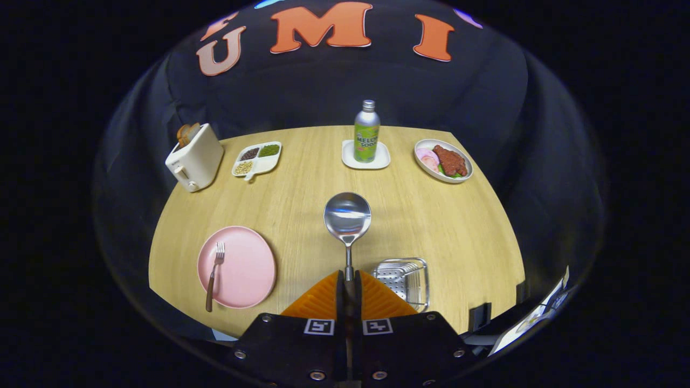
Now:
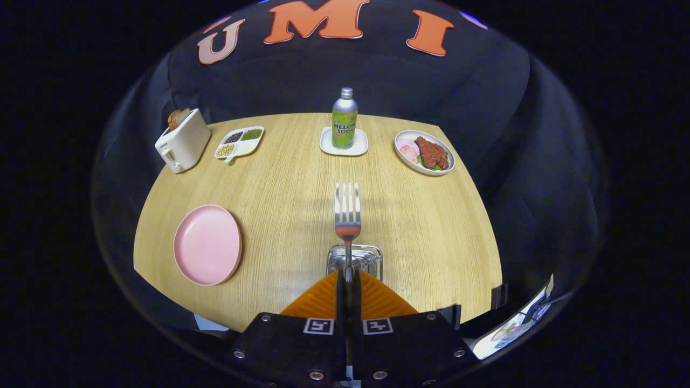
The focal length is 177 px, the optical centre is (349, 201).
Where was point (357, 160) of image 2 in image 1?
[381, 173]
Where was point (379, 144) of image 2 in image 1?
[400, 155]
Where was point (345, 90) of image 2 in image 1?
[367, 103]
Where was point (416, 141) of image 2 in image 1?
[434, 150]
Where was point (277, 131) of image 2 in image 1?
[296, 146]
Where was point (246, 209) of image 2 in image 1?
[275, 229]
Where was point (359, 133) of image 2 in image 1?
[380, 146]
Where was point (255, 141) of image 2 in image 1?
[274, 157]
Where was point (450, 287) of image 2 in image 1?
[480, 287]
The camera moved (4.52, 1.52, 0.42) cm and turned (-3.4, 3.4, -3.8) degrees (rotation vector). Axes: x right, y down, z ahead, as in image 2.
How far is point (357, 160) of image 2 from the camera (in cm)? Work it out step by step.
Match in image 1: (381, 173)
Lens distortion: too large to triangulate
Depth ≈ 46.2 cm
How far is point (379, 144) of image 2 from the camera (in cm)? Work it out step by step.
Match in image 1: (400, 155)
Lens distortion: too large to triangulate
Depth ≈ 50.4 cm
